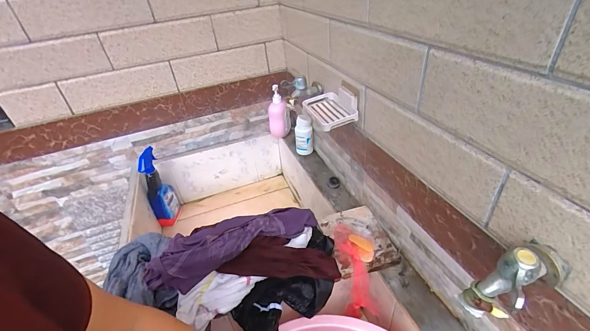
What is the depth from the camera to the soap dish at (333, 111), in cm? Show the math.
Opposite edges: (310, 116), (356, 98)
Real size across the line of sight ≈ 11.1 cm
Apparent size = √((356 − 310)² + (116 − 98)²) = 49 px
Focal length ≈ 290 px
Depth = focal length × real size / apparent size = 290 × 11.1 / 49 = 65.7 cm
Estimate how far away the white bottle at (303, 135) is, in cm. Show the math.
Opposite edges: (303, 114), (304, 155)
Real size across the line of sight ≈ 13.4 cm
Apparent size = √((304 − 303)² + (155 − 114)²) = 41 px
Depth = focal length × real size / apparent size = 290 × 13.4 / 41 = 94.8 cm
